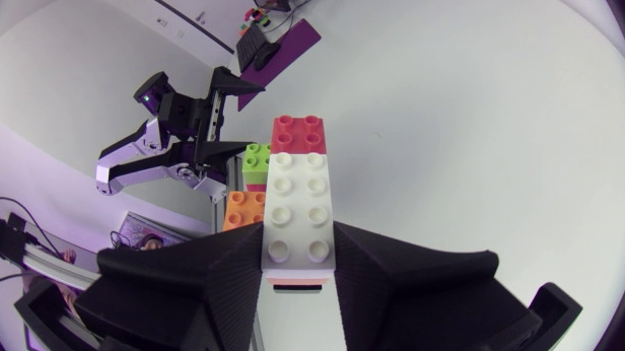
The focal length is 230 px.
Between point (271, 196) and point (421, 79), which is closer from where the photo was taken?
point (271, 196)

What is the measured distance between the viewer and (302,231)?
0.097 meters

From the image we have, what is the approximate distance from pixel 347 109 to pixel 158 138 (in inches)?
13.81

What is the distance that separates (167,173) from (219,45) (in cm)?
244.5

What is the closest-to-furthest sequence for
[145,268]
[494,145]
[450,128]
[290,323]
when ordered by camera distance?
[145,268]
[494,145]
[450,128]
[290,323]

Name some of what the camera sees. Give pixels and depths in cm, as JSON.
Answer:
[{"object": "red brick", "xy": [298, 134], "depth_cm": 13.7}]

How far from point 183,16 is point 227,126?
2201mm

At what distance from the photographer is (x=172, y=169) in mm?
416

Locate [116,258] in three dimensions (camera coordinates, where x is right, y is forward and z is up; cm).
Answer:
(-4.5, 3.6, -2.0)

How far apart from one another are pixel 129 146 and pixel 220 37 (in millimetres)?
2459

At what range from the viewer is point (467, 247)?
0.211m

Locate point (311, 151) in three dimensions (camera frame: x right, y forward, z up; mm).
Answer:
(0, 129, 13)

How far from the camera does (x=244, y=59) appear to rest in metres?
0.865

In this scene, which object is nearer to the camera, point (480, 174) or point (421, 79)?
point (480, 174)

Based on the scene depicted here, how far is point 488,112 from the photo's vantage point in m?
0.236

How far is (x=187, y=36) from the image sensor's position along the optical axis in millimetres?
1976

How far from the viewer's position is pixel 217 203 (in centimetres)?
49.5

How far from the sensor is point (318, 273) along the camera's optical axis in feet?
0.300
